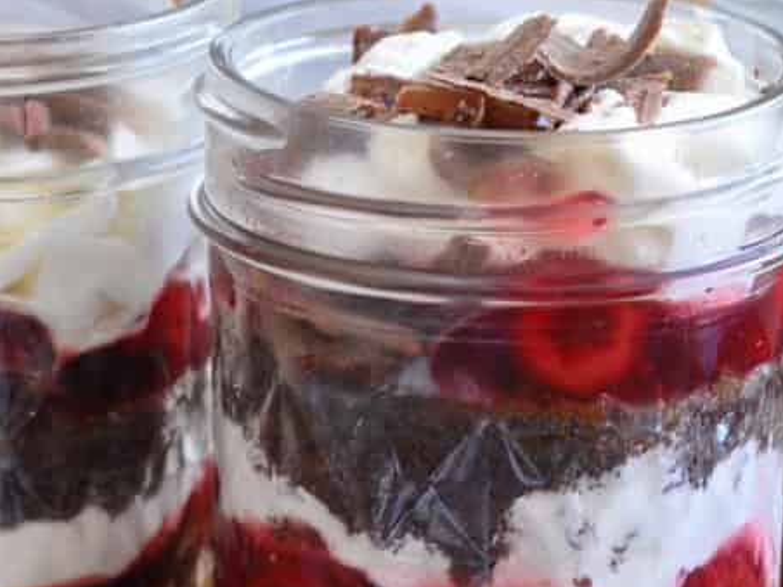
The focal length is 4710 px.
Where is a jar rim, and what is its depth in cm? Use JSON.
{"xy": [503, 213], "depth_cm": 52.4}
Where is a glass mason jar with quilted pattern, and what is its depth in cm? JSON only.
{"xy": [496, 454], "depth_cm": 53.2}
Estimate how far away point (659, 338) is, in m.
0.536
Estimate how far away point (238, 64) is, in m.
0.560
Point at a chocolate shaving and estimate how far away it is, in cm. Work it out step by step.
Location: (473, 104)
Edge pixels: (395, 96), (558, 116)
Span in the image = √((558 - 395)² + (116 - 96)²) = 164 px
Actual span ≈ 1.8 cm
Depth = focal length × actual span / span in the image = 4710 × 1.8 / 164 = 51.7 cm
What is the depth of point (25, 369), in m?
0.564
